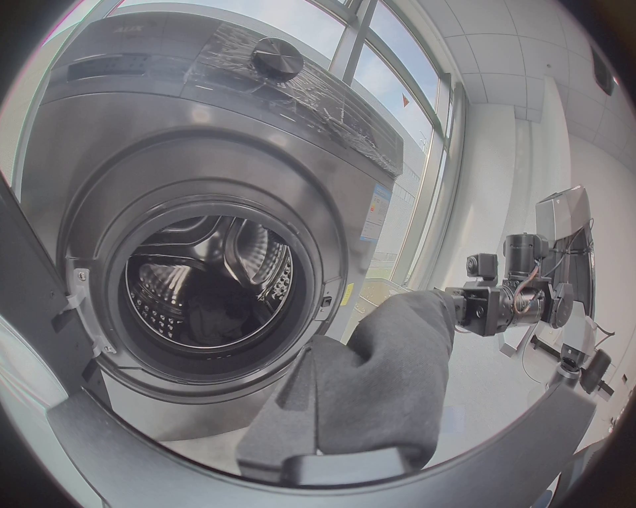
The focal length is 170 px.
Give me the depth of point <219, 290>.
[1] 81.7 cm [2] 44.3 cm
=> 2
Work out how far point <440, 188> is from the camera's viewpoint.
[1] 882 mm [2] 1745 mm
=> 2
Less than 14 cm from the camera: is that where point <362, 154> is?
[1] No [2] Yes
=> 1
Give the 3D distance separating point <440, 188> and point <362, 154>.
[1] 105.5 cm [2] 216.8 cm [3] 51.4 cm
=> 2
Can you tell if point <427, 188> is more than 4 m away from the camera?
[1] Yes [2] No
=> 2
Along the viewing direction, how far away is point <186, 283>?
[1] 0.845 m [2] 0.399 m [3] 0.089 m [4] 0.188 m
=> 2
